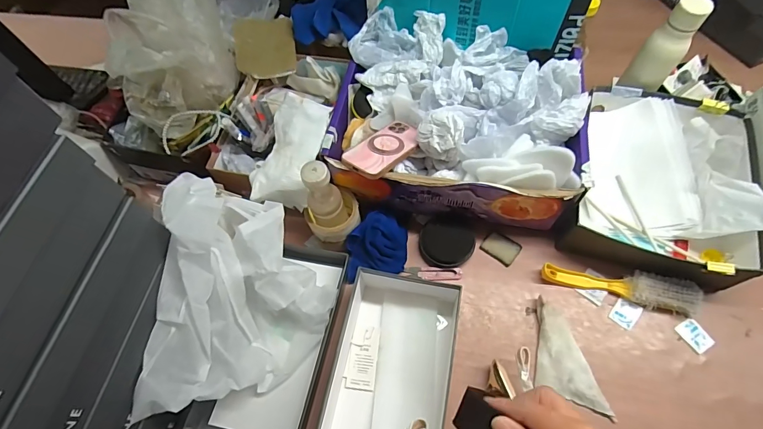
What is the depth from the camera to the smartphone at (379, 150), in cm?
61.8
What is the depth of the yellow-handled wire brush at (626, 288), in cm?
59.9
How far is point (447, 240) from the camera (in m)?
0.635
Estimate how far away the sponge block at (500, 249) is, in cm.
66.3
